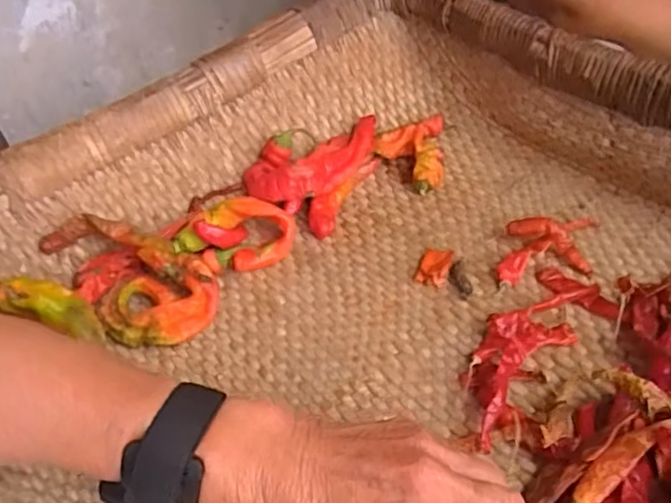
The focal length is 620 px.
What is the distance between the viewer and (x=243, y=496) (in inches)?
10.77

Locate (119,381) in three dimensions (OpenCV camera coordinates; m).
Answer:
(-0.096, 0.058, 0.286)

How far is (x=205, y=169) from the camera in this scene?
542mm

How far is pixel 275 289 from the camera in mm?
482

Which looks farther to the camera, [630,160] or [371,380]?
[630,160]

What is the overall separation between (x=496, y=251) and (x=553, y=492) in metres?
0.21

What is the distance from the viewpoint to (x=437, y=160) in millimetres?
551

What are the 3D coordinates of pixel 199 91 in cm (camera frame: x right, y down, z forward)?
(-11.3, -13.5, 53.3)

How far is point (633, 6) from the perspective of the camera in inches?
21.19

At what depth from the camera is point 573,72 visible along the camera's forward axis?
1.638 ft

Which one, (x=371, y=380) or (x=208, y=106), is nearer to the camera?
(x=371, y=380)

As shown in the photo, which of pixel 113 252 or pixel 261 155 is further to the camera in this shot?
pixel 261 155

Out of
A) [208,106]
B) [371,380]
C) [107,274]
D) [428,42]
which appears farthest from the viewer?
[428,42]

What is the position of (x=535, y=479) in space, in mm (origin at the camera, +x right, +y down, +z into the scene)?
(113, 129, 346)

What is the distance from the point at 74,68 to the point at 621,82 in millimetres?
745

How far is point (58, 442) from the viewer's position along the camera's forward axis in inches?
10.89

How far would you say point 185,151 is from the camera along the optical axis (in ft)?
1.75

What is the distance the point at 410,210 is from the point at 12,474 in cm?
34.3

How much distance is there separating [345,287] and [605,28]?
1.118 ft

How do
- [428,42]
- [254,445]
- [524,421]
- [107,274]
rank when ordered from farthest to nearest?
[428,42] → [107,274] → [524,421] → [254,445]

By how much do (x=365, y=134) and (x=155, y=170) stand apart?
18.4cm

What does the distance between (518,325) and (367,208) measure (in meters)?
0.19

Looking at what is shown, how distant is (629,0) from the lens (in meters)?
0.54
